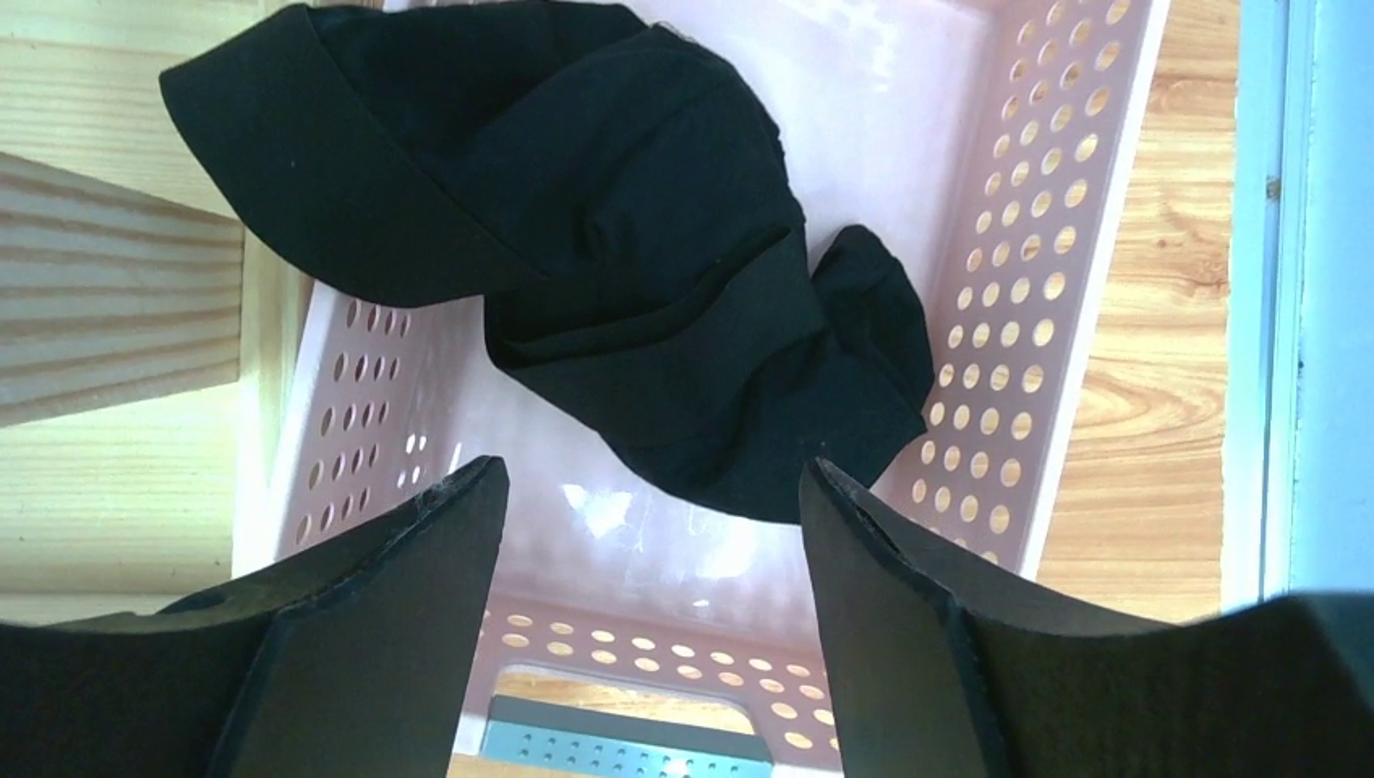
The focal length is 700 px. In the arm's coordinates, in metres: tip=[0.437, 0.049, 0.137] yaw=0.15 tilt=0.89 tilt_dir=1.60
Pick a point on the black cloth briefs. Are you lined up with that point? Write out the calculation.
Black cloth briefs: pixel (616, 243)
Where the gripper would land, going straight down: (627, 448)
Error right in the picture ≈ -0.005 m
Error up in the picture ≈ 0.062 m
Picture right, in the arm's axes = (cos(yaw), sin(yaw)) = (cos(0.15), sin(0.15)) = (0.989, 0.149)
Picture up, in the arm's axes = (-sin(yaw), cos(yaw)) = (-0.149, 0.989)
Move = error right × picture right + error up × picture up = -0.005 × (0.989, 0.149) + 0.062 × (-0.149, 0.989) = (-0.014, 0.061) m
New position = tip + move = (0.437, 0.049) + (-0.014, 0.061) = (0.423, 0.110) m
Length of the move = √((-0.014)² + 0.061²) = 0.063 m
Lined up (within 0.02 m)? 0.063 ≥ 0.02, so no
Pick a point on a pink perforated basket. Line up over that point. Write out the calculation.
Pink perforated basket: pixel (1037, 243)
Where the gripper would land, going straight down: (627, 448)
Error right in the picture ≈ 0.135 m
Error up in the picture ≈ 0.069 m
Picture right, in the arm's axes = (cos(yaw), sin(yaw)) = (cos(0.15), sin(0.15)) = (0.989, 0.149)
Picture up, in the arm's axes = (-sin(yaw), cos(yaw)) = (-0.149, 0.989)
Move = error right × picture right + error up × picture up = 0.135 × (0.989, 0.149) + 0.069 × (-0.149, 0.989) = (0.123, 0.088) m
New position = tip + move = (0.437, 0.049) + (0.123, 0.088) = (0.560, 0.137) m
Length of the move = √(0.123² + 0.088²) = 0.151 m
Lined up before moving (within 0.02 m)? 0.151 ≥ 0.02, so no
